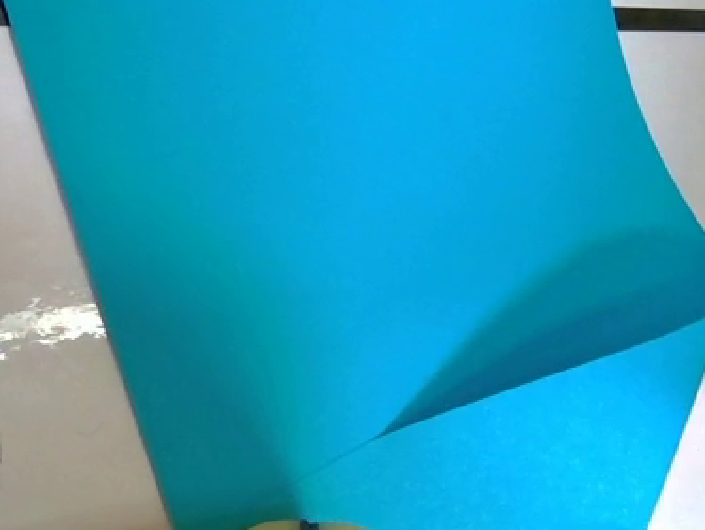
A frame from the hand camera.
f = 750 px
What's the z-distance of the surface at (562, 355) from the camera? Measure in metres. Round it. 0.12
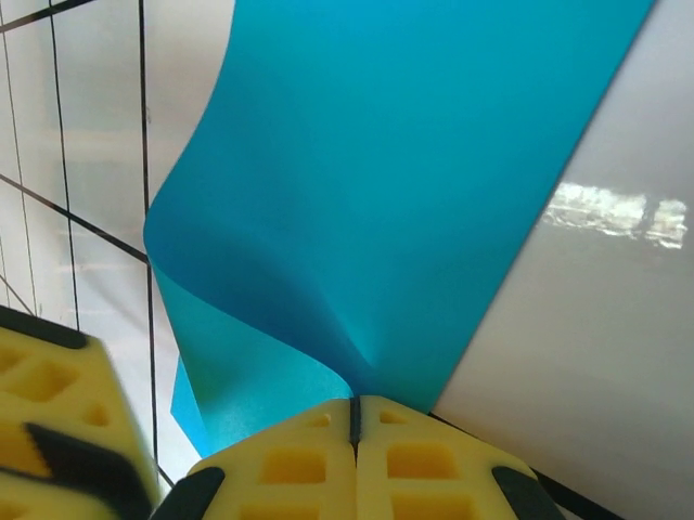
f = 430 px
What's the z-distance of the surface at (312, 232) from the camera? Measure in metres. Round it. 0.10
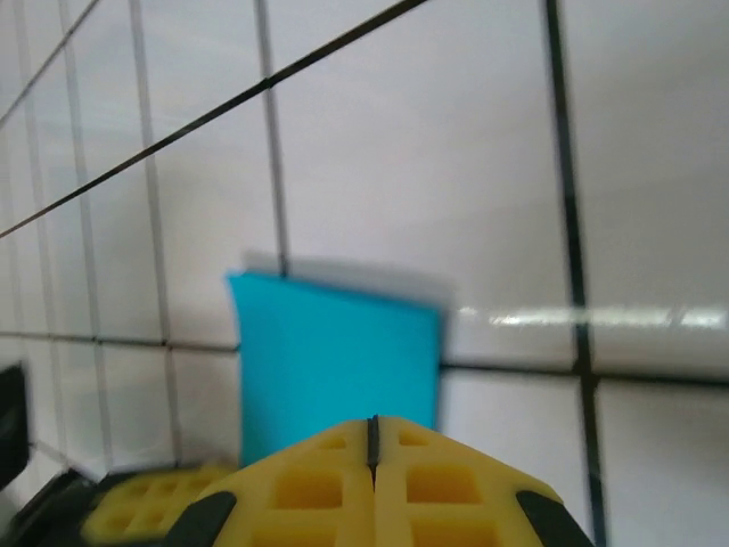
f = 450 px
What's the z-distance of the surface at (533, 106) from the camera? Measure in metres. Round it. 0.10
